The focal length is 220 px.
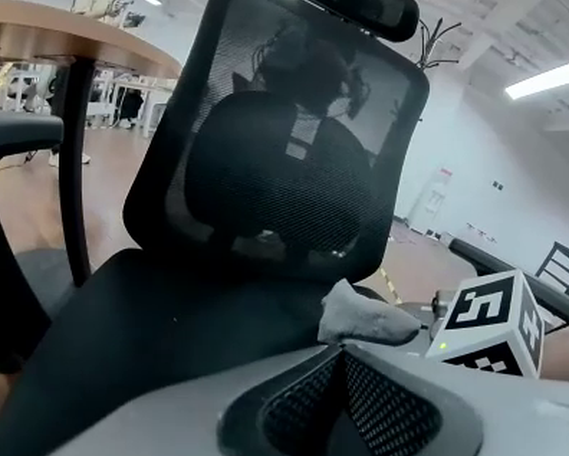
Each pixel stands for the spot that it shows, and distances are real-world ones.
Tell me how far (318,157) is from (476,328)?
1.118ft

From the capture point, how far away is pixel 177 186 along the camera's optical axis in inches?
12.75

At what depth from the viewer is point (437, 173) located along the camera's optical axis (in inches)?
110.86

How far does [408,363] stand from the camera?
70mm

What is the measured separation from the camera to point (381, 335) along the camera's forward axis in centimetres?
19.6

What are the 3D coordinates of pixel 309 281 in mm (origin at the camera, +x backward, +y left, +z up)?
(-408, -46, -103)

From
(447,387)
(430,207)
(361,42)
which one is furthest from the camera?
(430,207)

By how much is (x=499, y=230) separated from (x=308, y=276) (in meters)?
4.279

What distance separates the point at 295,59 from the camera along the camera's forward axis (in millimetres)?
350

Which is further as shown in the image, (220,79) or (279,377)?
(220,79)

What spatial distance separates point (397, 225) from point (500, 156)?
218.8 cm

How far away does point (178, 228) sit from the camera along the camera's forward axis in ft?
1.123

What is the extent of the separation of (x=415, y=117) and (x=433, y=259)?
231.9 centimetres

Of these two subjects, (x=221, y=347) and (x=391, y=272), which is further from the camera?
(x=391, y=272)

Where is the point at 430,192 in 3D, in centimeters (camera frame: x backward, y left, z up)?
(-292.8, -228.4, 61.8)

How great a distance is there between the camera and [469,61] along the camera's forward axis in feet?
6.184

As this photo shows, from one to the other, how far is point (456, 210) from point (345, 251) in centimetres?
363.1

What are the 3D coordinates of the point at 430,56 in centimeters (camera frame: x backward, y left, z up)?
(-93.3, -80.8, 107.3)

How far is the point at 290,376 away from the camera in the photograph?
0.074m

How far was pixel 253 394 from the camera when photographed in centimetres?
6.2

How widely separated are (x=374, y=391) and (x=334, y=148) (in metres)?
0.378

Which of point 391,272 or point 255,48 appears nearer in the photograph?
point 255,48

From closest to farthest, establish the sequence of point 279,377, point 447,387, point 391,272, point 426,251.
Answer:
point 447,387 < point 279,377 < point 391,272 < point 426,251
